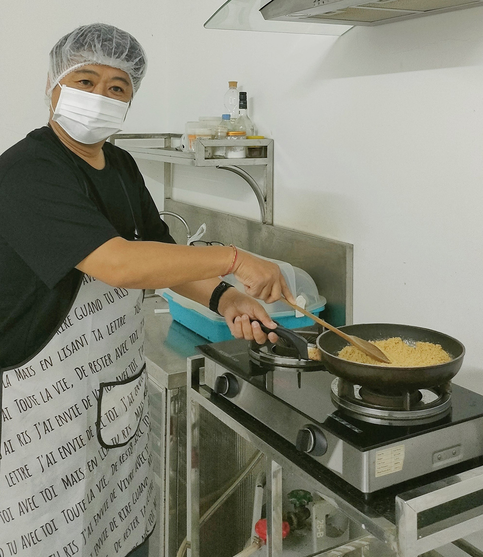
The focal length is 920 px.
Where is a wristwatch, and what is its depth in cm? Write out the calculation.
Position in the image: (218, 295)
Edge pixels: (211, 310), (225, 282)
Size in pixels = √((225 - 211)² + (310 - 282)²) = 31 px
Physical size ≈ 6.9 cm
Distance = focal length × physical size / size in pixels = 920 × 6.9 / 31 = 204.8 cm
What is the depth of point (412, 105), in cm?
201.1
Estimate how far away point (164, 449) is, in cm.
221.7
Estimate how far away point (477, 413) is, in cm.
162.1
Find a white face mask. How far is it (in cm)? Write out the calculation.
Position in the image: (88, 115)
Edge pixels: (51, 106), (123, 122)
Size in pixels = √((123 - 51)² + (122 - 106)²) = 74 px
Physical size ≈ 14.8 cm
Distance = focal length × physical size / size in pixels = 920 × 14.8 / 74 = 184.0 cm
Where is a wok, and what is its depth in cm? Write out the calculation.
Position in the image: (390, 373)
Edge pixels: (275, 331), (461, 363)
Size in pixels = √((461 - 275)² + (363 - 331)²) = 189 px
Physical size ≈ 32.8 cm
Distance = focal length × physical size / size in pixels = 920 × 32.8 / 189 = 159.7 cm
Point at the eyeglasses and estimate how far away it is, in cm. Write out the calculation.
Position in the image: (205, 243)
Edge pixels: (189, 242), (224, 245)
Size in pixels = √((224 - 189)² + (245 - 242)²) = 35 px
Physical size ≈ 10.7 cm
Distance = focal length × physical size / size in pixels = 920 × 10.7 / 35 = 281.3 cm
